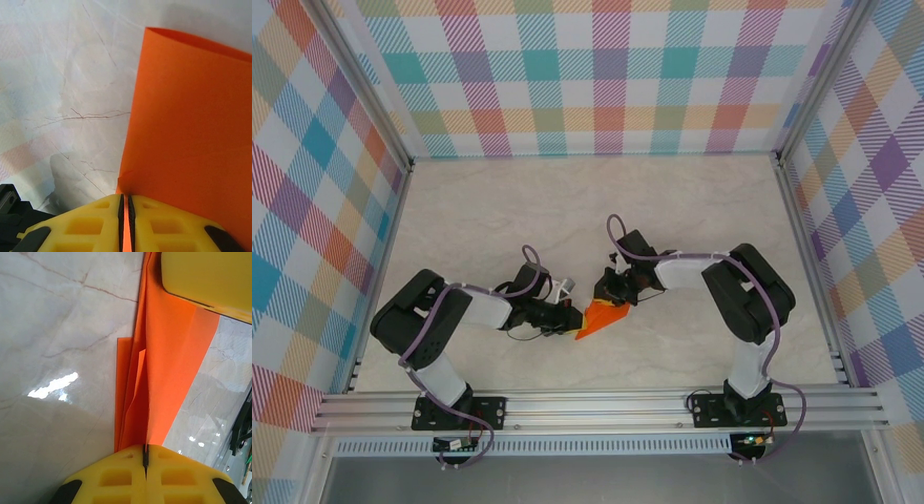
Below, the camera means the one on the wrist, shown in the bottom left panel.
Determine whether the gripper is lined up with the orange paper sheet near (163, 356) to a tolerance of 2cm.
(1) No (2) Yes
(1)

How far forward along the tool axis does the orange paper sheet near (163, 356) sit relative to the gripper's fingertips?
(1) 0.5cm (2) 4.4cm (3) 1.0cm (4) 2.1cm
(4)

